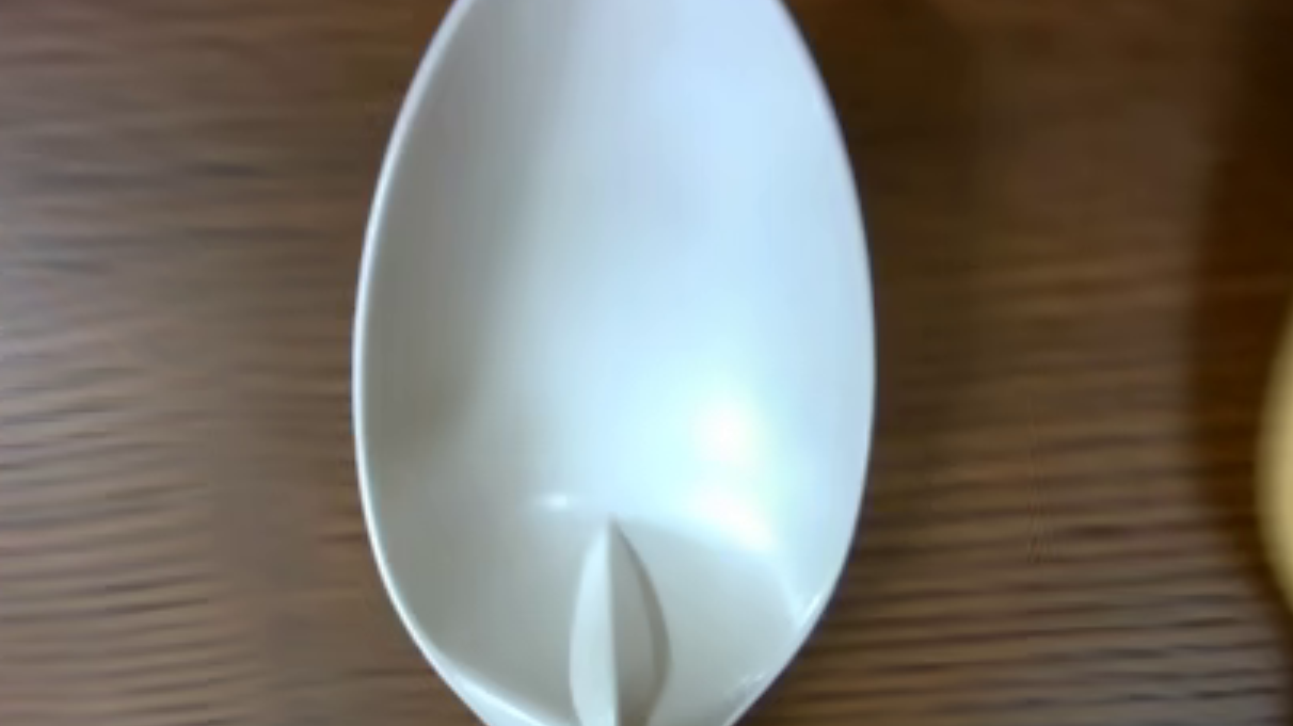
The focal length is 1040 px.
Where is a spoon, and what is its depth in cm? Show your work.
Position in the image: (612, 311)
Opposite edges: (369, 522), (852, 522)
Apparent span = 852 - 369 = 483 px
True span ≈ 4.1 cm
Depth = focal length · true span / apparent span = 1040 · 4.1 / 483 = 8.8 cm
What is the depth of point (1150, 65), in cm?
7.9
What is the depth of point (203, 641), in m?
0.099
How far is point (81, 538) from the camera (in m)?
0.097
